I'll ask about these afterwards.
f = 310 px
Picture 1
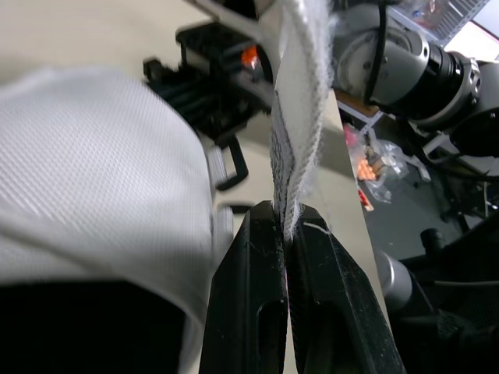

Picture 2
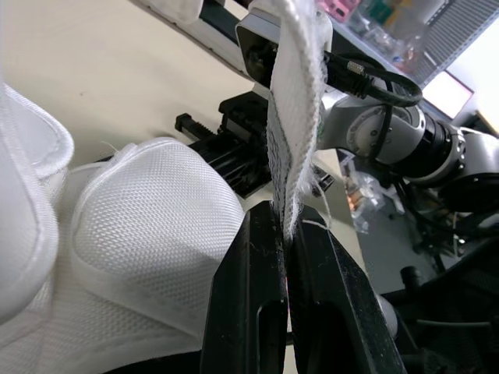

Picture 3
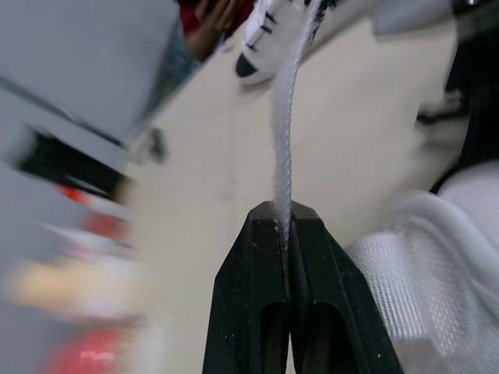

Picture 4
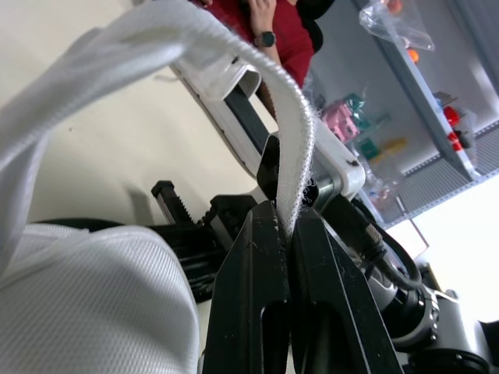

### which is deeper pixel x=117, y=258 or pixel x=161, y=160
Pixel x=161, y=160

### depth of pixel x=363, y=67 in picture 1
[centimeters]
22.8 centimetres

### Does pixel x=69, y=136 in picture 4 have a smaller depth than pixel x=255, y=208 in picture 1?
No

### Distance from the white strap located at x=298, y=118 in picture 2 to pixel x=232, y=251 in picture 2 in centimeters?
3.2 centimetres

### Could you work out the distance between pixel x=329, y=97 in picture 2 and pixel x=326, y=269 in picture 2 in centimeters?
19.0 centimetres

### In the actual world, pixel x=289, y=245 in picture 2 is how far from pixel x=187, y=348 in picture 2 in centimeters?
4.3 centimetres

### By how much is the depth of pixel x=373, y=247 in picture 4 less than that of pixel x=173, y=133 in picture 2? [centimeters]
11.2 centimetres

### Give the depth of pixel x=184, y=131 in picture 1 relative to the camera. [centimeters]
13.1 centimetres

